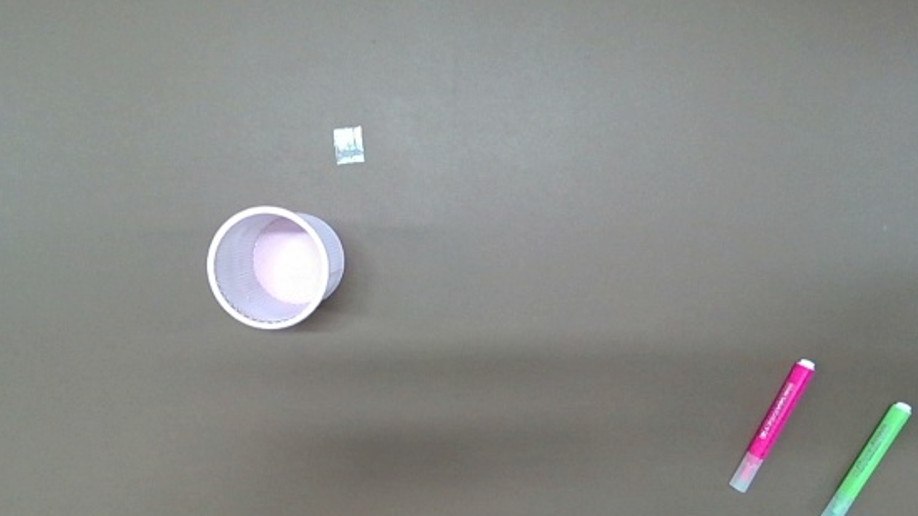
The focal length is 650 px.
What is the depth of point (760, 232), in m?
0.556
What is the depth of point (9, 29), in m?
0.545
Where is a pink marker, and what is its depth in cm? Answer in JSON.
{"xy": [800, 373], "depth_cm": 56.6}
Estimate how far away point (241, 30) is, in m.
0.541
